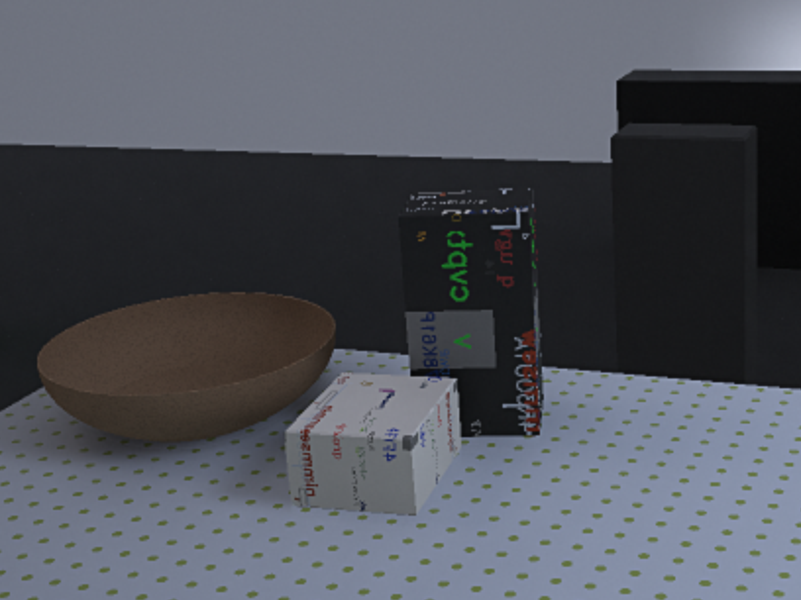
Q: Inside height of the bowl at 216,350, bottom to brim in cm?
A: 3.4 cm
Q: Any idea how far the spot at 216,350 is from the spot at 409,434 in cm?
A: 22.8 cm
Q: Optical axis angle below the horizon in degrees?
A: 18 deg
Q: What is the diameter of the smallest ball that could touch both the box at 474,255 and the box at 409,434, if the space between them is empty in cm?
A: 0.8 cm
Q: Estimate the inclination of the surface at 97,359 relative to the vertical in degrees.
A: 40 deg
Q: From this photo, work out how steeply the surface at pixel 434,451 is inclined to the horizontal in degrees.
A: 90 deg
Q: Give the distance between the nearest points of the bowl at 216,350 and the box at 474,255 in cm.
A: 4.6 cm
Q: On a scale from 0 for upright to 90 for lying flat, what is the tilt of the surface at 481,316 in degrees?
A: 0 deg
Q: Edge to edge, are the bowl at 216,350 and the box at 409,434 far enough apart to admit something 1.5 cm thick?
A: yep
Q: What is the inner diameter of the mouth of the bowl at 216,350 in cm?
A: 15.1 cm
